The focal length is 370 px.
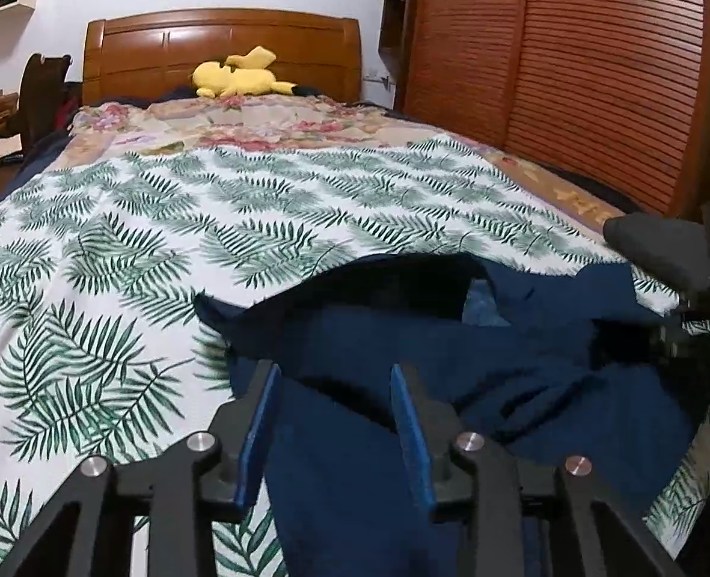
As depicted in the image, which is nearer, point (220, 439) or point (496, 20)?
point (220, 439)

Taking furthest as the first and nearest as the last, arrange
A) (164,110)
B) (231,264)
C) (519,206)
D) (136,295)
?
1. (164,110)
2. (519,206)
3. (231,264)
4. (136,295)

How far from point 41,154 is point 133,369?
3.459 feet

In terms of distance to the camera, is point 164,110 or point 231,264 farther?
point 164,110

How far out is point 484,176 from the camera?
2.704 ft

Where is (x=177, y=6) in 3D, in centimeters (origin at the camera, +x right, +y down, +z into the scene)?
(-87.2, -140.4, 128.1)

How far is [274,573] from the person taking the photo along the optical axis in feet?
0.475

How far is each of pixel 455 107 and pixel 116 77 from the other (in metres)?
1.566

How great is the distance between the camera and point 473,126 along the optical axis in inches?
51.10

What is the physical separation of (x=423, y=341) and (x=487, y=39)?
1.390 metres

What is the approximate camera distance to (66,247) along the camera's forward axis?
357 millimetres

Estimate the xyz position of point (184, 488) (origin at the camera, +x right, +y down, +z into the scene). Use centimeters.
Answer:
(-3.4, 4.1, 6.1)

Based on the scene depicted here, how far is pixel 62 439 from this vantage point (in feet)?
0.608

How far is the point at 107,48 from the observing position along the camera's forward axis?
1.182 metres

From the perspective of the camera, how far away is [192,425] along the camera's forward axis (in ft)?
0.741

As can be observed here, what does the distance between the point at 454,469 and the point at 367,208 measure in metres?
0.561

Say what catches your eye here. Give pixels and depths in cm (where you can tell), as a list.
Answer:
- navy jacket (462, 357)
- wardrobe (582, 26): 73.8 cm
- yellow plush (238, 79): 140.3 cm
- bed (100, 297): 32.0 cm

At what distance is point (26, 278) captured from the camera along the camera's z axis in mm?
313
